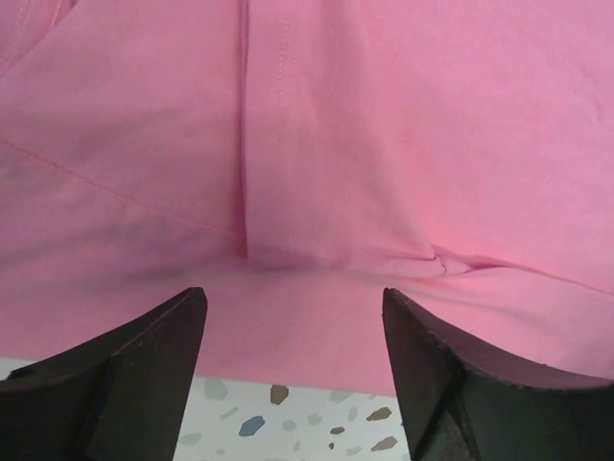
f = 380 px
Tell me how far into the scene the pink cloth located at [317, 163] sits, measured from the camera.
17.5 cm
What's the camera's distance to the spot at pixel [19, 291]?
14.7 cm
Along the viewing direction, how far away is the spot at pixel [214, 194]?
16.2 cm
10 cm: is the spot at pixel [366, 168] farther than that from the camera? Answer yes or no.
Yes
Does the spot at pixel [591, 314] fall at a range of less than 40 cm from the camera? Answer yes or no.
Yes
